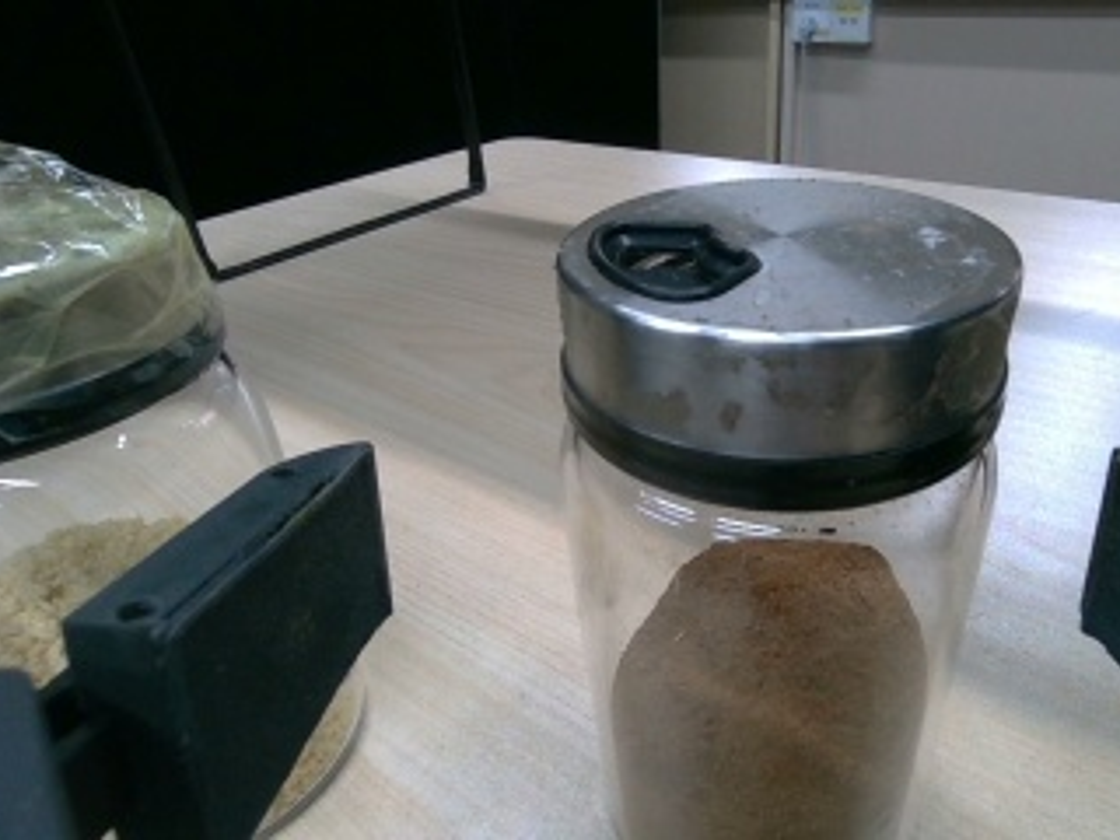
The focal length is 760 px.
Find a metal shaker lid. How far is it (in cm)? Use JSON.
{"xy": [789, 306], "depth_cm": 7.7}
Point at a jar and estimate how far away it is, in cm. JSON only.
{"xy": [96, 428], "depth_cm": 10.1}
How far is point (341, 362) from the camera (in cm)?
31.5
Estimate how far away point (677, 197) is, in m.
0.106
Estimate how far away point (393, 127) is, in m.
1.020
